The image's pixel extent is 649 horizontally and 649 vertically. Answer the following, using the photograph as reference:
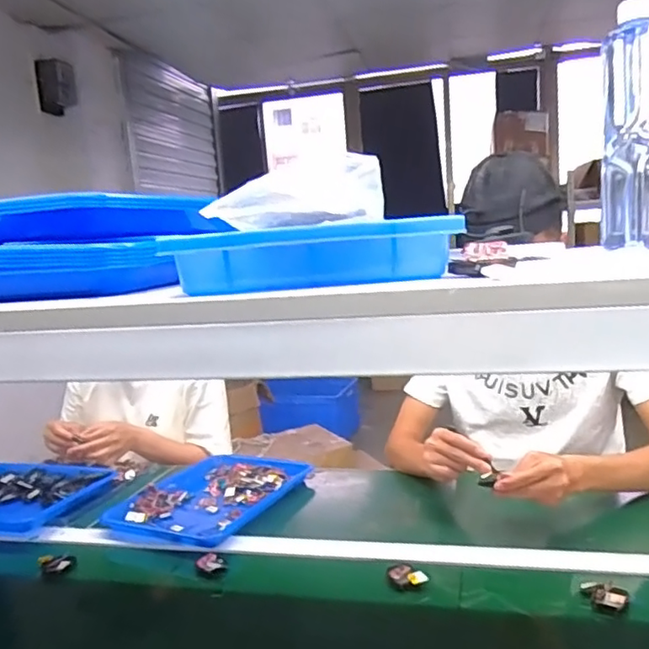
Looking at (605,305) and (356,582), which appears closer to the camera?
(605,305)

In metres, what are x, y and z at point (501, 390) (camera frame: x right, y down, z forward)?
(0.332, 0.123, 1.109)

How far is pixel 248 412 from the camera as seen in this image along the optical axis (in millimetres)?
2799

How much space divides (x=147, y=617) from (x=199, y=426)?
1.445 feet

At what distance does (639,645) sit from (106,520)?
3.201ft

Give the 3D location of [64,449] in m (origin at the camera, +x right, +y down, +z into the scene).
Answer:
(-0.531, 0.257, 1.229)

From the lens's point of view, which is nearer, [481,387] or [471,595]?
[471,595]

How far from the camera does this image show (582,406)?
1.046 m

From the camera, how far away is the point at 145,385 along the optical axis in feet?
4.279

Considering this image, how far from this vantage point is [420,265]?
42.6 centimetres

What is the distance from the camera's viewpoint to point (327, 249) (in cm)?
42.6

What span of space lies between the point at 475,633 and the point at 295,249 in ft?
3.041

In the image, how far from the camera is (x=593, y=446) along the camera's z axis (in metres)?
1.050

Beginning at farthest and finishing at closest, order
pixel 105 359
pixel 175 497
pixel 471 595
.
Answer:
pixel 175 497 → pixel 471 595 → pixel 105 359

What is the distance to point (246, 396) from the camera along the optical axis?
9.151ft

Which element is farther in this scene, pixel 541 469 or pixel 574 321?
pixel 541 469

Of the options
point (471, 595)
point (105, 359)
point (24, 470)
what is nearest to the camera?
point (105, 359)

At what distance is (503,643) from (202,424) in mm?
733

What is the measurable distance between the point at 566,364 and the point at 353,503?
0.723 meters

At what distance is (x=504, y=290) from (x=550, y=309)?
29mm

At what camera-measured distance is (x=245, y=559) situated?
2.777ft

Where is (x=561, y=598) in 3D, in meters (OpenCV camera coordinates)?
(0.352, 0.407, 0.869)

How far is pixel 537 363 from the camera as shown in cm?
35.7
